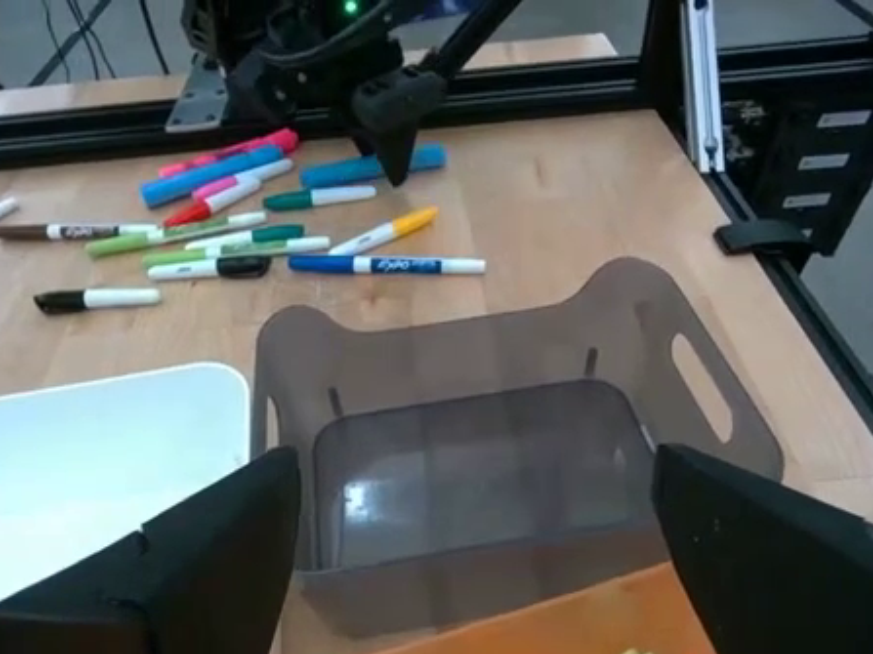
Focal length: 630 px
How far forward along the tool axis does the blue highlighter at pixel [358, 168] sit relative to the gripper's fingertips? approximately 18 inches
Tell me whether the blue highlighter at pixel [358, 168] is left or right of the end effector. left
